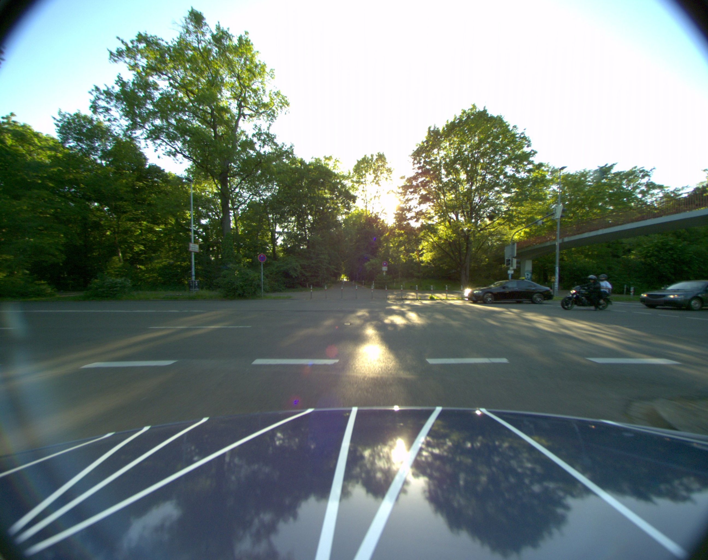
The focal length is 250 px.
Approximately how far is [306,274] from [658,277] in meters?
33.5

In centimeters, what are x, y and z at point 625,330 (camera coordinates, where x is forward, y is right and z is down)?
(727, 791, 140)

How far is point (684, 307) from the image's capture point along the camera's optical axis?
12502mm

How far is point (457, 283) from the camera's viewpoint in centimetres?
3551

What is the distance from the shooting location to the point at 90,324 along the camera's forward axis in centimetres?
826

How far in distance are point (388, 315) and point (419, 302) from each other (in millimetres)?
6165

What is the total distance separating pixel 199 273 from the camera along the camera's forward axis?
25.6 m

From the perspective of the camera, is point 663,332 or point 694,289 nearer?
point 663,332

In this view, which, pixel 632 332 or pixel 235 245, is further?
pixel 235 245

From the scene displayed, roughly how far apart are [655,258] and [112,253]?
53621 millimetres

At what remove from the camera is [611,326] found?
311 inches

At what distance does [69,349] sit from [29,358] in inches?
22.3

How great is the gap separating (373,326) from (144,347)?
5845mm

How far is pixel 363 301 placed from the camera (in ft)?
52.2

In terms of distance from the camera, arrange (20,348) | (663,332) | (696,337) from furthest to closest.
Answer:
(663,332)
(696,337)
(20,348)

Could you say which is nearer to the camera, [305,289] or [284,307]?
[284,307]

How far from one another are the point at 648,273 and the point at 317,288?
3163 centimetres

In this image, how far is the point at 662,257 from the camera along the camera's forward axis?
22.3 meters

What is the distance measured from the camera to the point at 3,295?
54.0ft

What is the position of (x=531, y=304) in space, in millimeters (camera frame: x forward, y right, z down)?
(14068, 9970, 1207)

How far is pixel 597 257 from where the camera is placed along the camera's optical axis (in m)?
33.0

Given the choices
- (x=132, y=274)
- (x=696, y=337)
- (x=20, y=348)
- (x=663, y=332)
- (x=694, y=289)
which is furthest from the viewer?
(x=132, y=274)

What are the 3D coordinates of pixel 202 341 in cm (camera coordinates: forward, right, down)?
(627, -386, 149)
